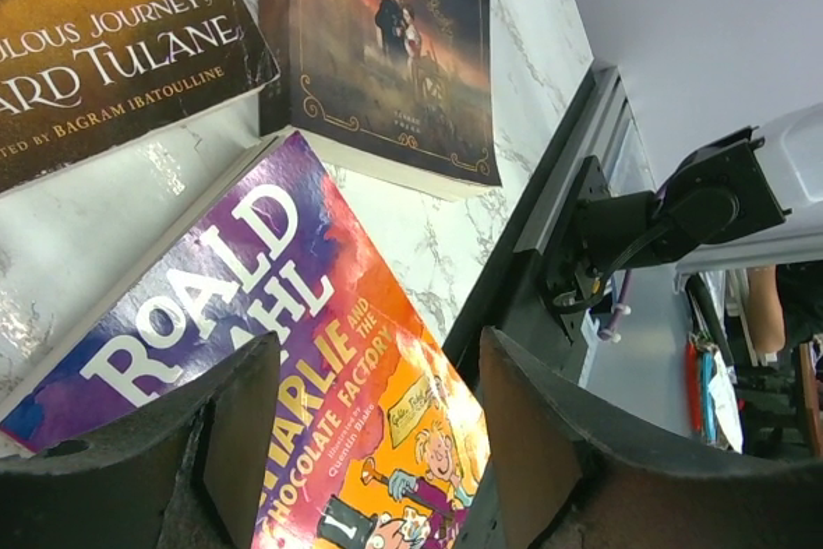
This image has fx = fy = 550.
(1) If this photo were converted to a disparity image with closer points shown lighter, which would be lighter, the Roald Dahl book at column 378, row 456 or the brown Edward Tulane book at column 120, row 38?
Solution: The brown Edward Tulane book.
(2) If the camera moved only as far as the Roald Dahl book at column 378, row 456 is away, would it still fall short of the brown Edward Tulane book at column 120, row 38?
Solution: No.
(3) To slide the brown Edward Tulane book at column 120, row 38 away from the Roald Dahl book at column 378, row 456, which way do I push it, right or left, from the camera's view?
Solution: Left.
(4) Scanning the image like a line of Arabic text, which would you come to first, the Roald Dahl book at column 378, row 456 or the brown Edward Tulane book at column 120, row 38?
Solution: The Roald Dahl book.
